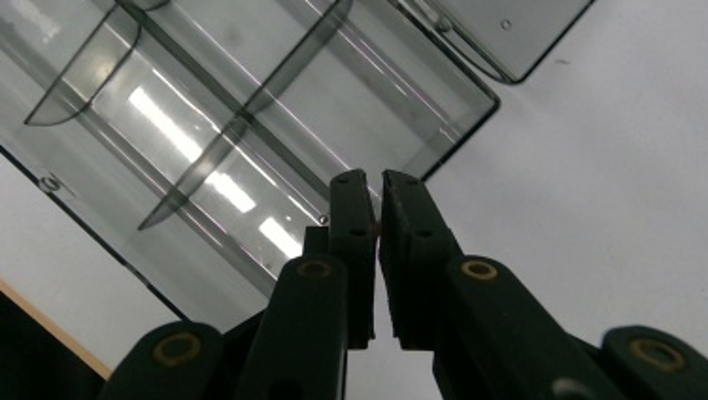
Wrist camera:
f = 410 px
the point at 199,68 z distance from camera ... 16 centimetres
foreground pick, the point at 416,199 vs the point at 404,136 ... the point at 416,199
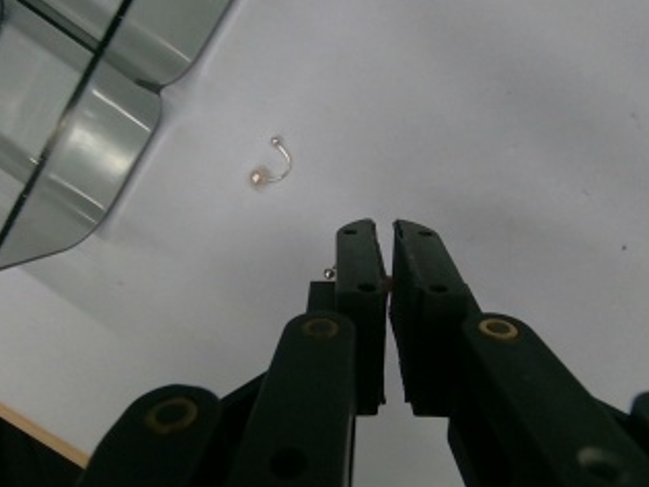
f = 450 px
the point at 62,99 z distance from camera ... 15 centimetres
